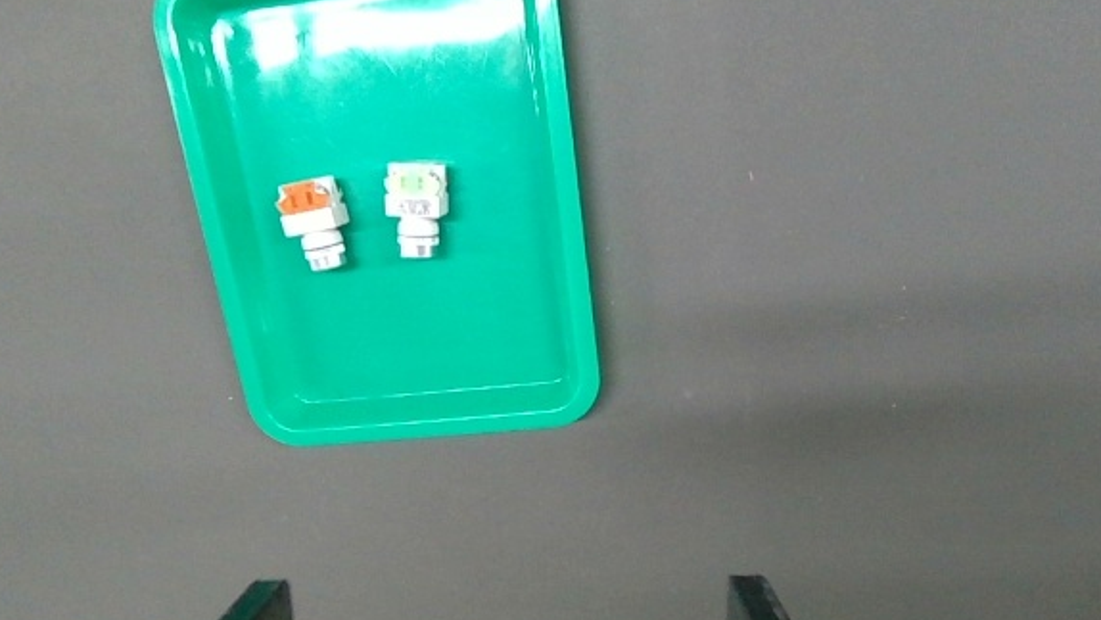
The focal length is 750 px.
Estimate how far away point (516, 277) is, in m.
0.536
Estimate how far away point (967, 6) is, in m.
0.459
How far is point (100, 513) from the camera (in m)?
0.632
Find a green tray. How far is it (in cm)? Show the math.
Location: (344, 58)
Edges: (197, 212), (574, 165)
Apparent size = √((574 - 197)² + (212 - 165)²) = 380 px
True size ≈ 26.5 cm
Distance = focal length · true size / apparent size = 750 · 26.5 / 380 = 52.3 cm
